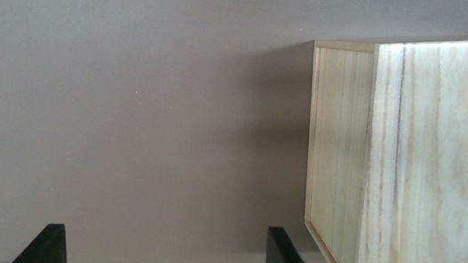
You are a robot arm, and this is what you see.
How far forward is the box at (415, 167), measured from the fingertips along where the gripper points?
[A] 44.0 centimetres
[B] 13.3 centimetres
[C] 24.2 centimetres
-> [C]
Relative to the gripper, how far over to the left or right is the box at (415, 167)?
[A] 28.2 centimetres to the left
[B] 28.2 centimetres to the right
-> [B]
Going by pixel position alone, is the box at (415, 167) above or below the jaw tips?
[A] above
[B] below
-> [A]
